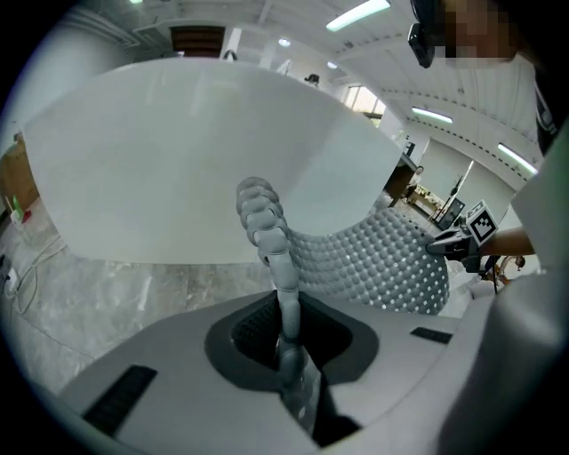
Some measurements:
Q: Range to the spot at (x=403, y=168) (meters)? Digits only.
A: 1.48
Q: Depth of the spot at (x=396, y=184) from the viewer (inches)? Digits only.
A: 63
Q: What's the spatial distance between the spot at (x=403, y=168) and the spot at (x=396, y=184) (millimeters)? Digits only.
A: 257
